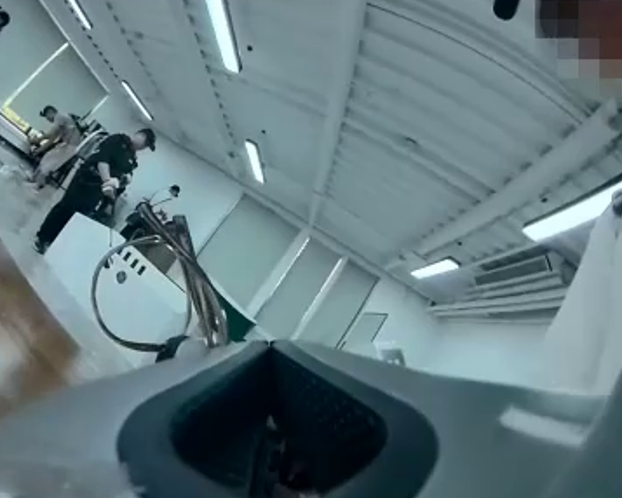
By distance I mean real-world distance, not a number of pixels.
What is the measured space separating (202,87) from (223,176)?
80.18 inches

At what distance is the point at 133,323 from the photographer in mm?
1819

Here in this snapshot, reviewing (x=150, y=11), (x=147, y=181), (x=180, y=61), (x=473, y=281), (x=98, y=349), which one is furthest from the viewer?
(x=147, y=181)

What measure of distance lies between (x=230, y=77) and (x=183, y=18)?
92.6 centimetres

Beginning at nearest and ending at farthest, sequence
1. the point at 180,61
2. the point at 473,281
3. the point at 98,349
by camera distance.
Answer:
the point at 98,349 < the point at 180,61 < the point at 473,281

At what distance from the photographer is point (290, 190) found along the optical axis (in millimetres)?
4476

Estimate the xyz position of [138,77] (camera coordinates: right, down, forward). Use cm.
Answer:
(-302.7, -304.6, 341.7)

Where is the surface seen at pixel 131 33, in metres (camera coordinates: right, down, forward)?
(-2.612, -3.214, 2.541)

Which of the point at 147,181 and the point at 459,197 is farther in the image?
the point at 147,181

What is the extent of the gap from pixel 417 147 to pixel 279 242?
3115 millimetres

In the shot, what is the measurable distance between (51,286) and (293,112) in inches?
120.93

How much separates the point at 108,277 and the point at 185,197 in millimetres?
3077

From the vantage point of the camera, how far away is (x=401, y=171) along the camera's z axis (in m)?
2.837

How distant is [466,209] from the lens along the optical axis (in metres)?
2.773

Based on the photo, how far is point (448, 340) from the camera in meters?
4.409

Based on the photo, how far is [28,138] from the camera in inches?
111.88

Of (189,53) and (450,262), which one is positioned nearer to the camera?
(189,53)

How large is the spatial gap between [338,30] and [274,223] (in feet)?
12.229

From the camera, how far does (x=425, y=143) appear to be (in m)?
2.303

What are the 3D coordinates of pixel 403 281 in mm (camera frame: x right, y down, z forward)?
(1673, 600, 4825)

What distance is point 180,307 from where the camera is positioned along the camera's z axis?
201.5cm

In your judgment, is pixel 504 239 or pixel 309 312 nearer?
pixel 504 239

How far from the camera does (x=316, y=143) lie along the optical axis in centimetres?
317.4
